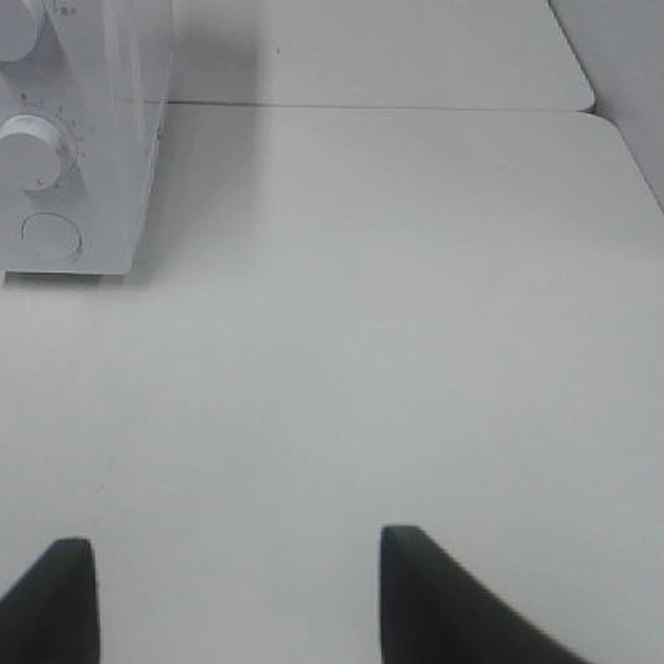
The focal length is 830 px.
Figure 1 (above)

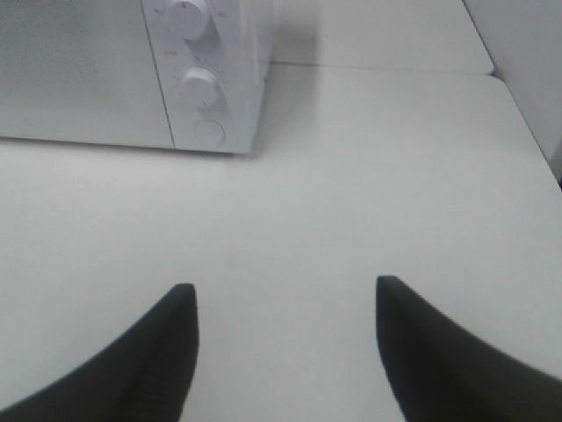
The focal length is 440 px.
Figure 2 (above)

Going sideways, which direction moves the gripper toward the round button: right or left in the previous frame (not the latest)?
left
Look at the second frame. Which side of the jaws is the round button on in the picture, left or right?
left
